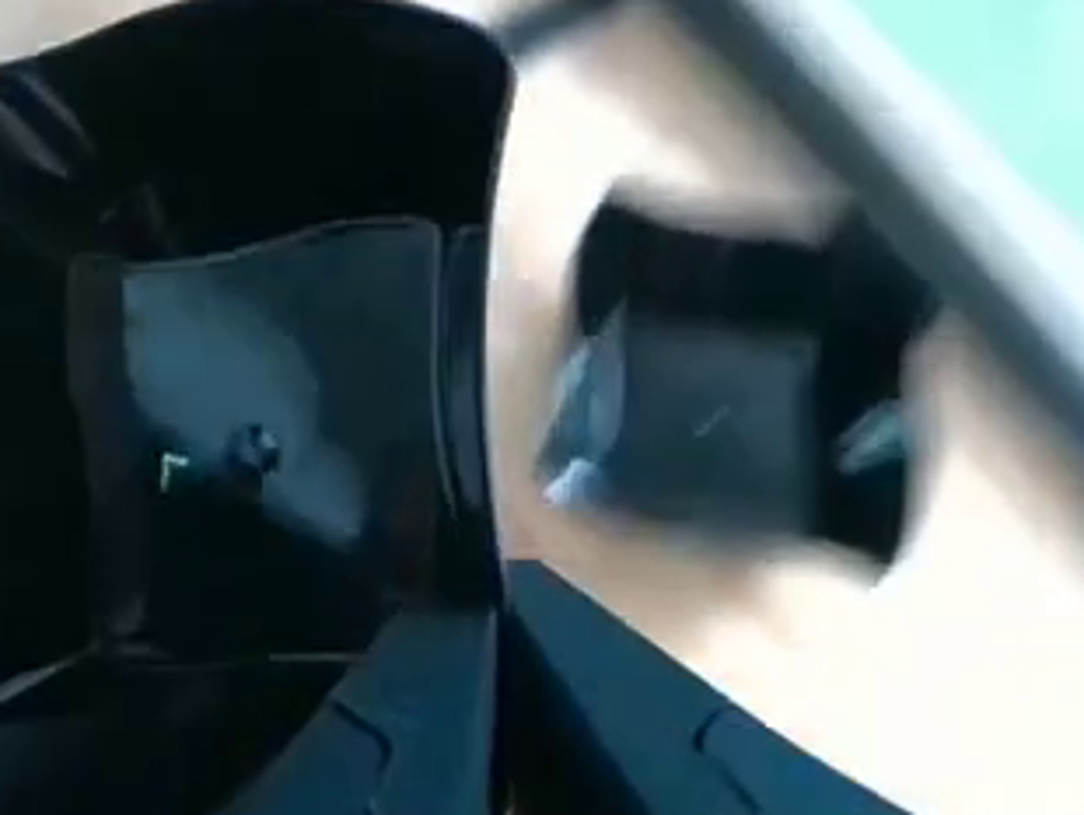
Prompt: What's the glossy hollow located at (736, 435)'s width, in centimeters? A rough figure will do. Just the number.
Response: 8

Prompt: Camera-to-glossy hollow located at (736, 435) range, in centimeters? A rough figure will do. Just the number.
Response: 29

